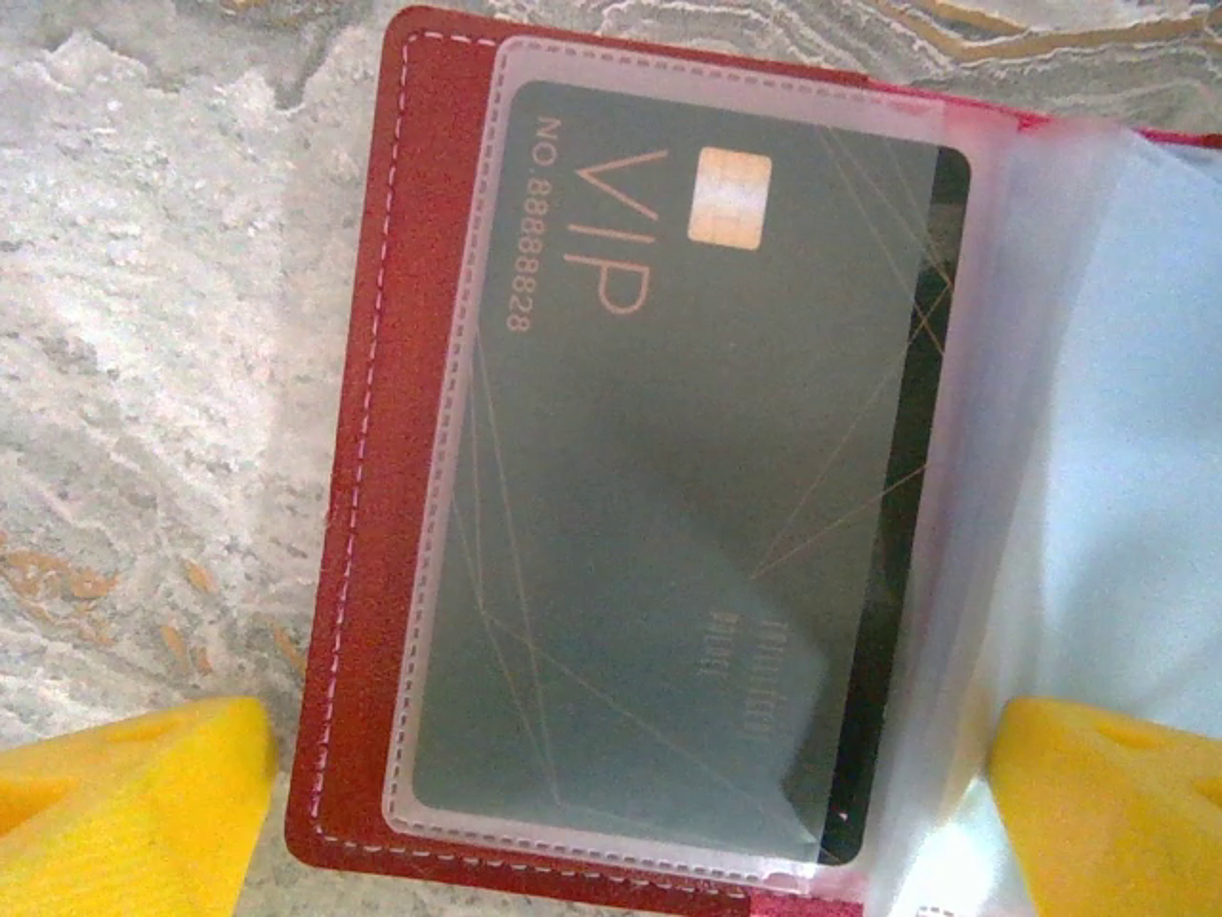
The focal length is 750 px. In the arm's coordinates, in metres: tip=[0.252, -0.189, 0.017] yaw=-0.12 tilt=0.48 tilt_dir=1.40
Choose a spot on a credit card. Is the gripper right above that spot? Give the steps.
Credit card: at (688, 497)
Where the gripper would land: (630, 741)
Error right in the picture ≈ 0.006 m
Error up in the picture ≈ 0.030 m
Picture right, in the arm's axes = (cos(yaw), sin(yaw)) = (cos(-0.12), sin(-0.12)) = (0.993, -0.120)
Picture up, in the arm's axes = (-sin(yaw), cos(yaw)) = (0.120, 0.993)
Move = error right × picture right + error up × picture up = 0.006 × (0.993, -0.120) + 0.030 × (0.120, 0.993) = (0.010, 0.029) m
New position = tip + move = (0.252, -0.189) + (0.010, 0.029) = (0.262, -0.160) m
Distance to move = √(0.010² + 0.029²) = 0.031 m
Lined up (within 0.02 m)? 0.031 ≥ 0.02, so no
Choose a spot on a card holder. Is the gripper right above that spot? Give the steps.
Card holder: at (363, 497)
Where the gripper would land: (630, 741)
Error right in the picture ≈ -0.032 m
Error up in the picture ≈ 0.030 m
Picture right, in the arm's axes = (cos(yaw), sin(yaw)) = (cos(-0.12), sin(-0.12)) = (0.993, -0.120)
Picture up, in the arm's axes = (-sin(yaw), cos(yaw)) = (0.120, 0.993)
Move = error right × picture right + error up × picture up = -0.032 × (0.993, -0.120) + 0.030 × (0.120, 0.993) = (-0.028, 0.034) m
New position = tip + move = (0.252, -0.189) + (-0.028, 0.034) = (0.224, -0.155) m
Distance to move = √((-0.028)² + 0.034²) = 0.044 m
Lined up (within 0.02 m)? 0.044 ≥ 0.02, so no
